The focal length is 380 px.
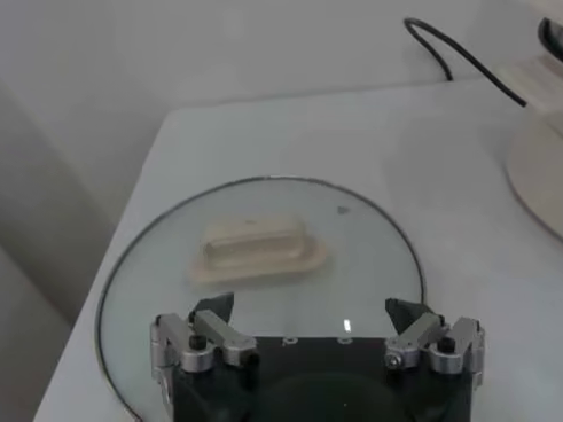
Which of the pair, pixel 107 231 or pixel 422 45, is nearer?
pixel 422 45

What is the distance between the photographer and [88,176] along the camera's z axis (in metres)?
0.640

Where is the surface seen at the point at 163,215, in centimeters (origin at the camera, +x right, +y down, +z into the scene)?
(-12.7, 0.4, 41.1)

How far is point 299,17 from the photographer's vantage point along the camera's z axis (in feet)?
1.724

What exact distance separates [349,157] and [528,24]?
35.9 centimetres

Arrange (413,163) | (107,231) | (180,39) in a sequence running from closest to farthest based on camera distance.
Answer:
1. (413,163)
2. (180,39)
3. (107,231)

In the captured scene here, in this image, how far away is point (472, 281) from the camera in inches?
12.60

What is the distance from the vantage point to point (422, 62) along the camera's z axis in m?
0.578

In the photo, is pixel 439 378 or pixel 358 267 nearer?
pixel 439 378

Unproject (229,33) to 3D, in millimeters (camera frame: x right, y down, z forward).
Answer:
(-73, -250, 534)

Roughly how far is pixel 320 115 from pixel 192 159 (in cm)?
19.6

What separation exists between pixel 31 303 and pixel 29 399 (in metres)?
0.157

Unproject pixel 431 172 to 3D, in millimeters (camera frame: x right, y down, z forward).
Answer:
(174, -44, 432)

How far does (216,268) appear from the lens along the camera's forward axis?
0.312 m

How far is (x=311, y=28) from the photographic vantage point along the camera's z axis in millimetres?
536

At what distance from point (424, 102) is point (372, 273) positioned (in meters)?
0.336

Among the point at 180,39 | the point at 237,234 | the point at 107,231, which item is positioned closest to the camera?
the point at 237,234

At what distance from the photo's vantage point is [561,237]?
1.128 feet

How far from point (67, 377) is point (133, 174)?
41.4cm

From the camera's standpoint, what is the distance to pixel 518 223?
363 mm

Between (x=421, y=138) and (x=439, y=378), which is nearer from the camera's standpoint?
(x=439, y=378)

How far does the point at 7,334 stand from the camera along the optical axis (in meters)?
0.600

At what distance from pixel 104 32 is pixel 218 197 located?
0.988 feet
